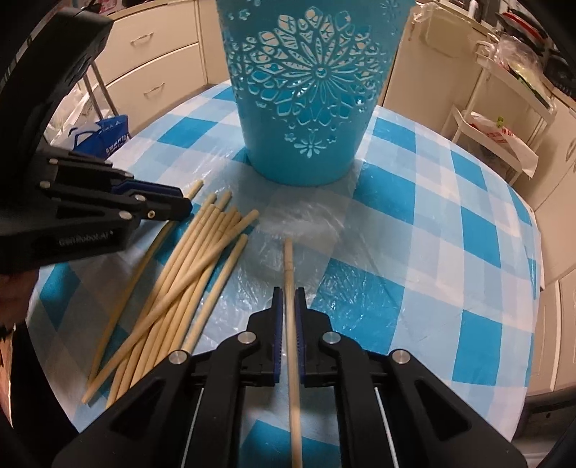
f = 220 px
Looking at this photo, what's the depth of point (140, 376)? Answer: 9.5 centimeters.
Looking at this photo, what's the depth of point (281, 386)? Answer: 10.3 centimeters.
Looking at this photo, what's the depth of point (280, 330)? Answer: 9.0 centimeters.
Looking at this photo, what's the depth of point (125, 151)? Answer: 19.9 centimeters.
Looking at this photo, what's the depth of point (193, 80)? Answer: 101.4 centimeters.
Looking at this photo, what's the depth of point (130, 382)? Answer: 9.1 centimeters.
